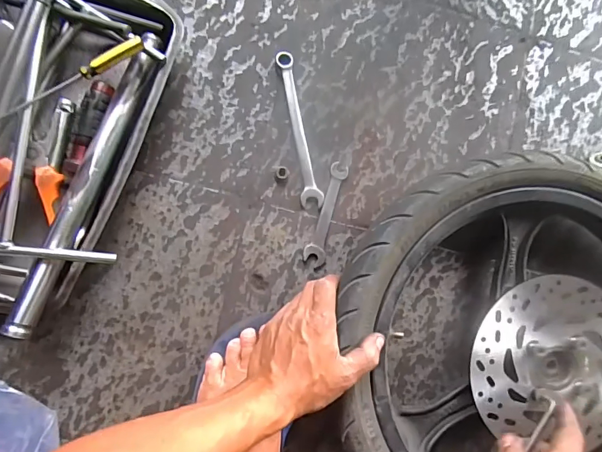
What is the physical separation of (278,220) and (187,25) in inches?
9.85

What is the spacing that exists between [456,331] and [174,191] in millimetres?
374

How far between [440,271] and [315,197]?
17.9 centimetres

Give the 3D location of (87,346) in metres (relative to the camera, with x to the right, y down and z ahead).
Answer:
(-0.230, 0.129, 0.466)

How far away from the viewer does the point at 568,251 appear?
51.5cm

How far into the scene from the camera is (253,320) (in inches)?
18.60

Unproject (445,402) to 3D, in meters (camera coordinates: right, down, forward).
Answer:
(0.163, 0.199, 0.474)

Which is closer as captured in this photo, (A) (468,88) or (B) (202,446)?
(B) (202,446)

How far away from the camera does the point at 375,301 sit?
43.3 centimetres

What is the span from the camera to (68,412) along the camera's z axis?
0.458m

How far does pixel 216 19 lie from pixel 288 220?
0.251 meters

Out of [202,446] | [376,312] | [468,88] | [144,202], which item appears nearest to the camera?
[202,446]

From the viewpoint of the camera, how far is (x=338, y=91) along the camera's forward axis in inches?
20.28

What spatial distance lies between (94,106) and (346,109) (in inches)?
10.95

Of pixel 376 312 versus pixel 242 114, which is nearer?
pixel 376 312

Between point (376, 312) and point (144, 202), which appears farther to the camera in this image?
point (144, 202)

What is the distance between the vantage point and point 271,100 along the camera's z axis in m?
0.506

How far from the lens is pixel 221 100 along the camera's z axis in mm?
497

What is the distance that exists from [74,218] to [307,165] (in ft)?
0.819

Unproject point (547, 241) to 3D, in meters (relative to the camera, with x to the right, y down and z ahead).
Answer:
(0.307, 0.019, 0.519)

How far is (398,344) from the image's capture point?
504 millimetres

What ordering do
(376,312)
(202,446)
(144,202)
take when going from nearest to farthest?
(202,446) < (376,312) < (144,202)

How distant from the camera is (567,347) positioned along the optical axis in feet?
1.409
